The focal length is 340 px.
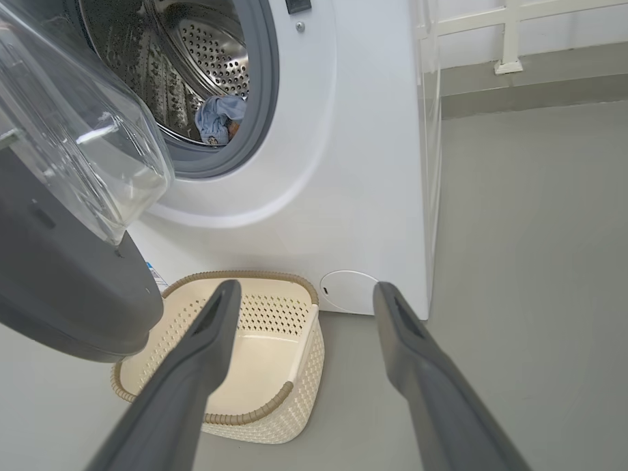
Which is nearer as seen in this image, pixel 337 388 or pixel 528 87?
pixel 337 388

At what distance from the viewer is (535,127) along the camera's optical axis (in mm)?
848

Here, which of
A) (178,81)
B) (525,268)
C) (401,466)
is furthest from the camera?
(178,81)

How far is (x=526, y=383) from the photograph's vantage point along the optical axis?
407 mm

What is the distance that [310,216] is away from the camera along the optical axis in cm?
41.6

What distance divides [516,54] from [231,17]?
708 millimetres

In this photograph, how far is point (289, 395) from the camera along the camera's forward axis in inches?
13.63

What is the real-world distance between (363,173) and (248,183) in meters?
0.159

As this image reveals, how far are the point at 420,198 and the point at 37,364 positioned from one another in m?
0.810

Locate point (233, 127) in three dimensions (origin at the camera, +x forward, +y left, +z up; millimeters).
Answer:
(481, 117, 157)

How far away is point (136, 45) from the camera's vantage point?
1.826ft

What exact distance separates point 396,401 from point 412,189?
0.270m

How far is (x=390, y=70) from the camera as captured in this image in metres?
0.279

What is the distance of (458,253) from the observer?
0.593 metres

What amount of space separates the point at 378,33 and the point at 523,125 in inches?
30.61

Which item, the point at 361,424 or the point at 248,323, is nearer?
the point at 361,424

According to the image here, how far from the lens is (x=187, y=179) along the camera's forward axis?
458 millimetres

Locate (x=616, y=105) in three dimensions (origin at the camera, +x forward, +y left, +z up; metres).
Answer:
(0.838, -0.755, 0.325)

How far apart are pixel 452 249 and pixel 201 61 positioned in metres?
0.596

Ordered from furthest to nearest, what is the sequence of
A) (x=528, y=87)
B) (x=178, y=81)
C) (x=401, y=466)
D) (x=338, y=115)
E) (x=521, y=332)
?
1. (x=528, y=87)
2. (x=178, y=81)
3. (x=521, y=332)
4. (x=401, y=466)
5. (x=338, y=115)

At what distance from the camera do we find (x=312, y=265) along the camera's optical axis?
0.478 m

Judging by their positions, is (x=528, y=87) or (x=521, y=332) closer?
(x=521, y=332)

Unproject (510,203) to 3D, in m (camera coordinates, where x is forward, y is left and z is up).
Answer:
(0.663, -0.380, 0.063)
